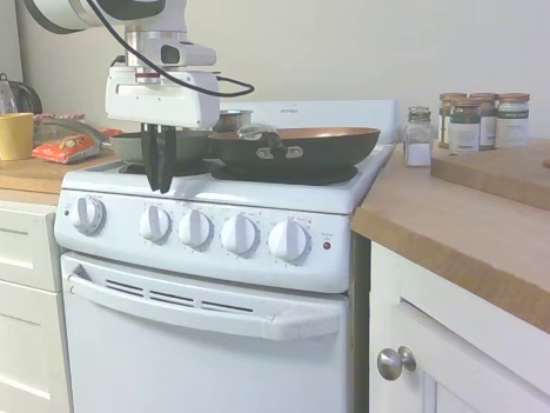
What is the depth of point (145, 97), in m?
0.650
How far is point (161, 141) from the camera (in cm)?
64.8
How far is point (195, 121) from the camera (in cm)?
59.3
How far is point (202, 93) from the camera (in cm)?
58.3
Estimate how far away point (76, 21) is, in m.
0.574
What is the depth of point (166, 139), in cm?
64.7
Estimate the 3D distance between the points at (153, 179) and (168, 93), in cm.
13.0
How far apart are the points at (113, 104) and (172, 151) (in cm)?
12.0
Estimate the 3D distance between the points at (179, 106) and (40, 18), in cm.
21.1
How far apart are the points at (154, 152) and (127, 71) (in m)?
0.123
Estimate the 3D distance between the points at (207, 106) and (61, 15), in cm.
21.2
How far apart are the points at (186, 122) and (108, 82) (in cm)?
16.6
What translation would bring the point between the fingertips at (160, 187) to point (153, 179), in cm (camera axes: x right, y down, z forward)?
-0.9, -1.3, -0.8
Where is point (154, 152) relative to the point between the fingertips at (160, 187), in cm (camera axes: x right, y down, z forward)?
-0.7, -5.2, -1.2
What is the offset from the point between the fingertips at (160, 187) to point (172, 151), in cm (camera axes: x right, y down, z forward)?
1.8, -5.3, -1.4
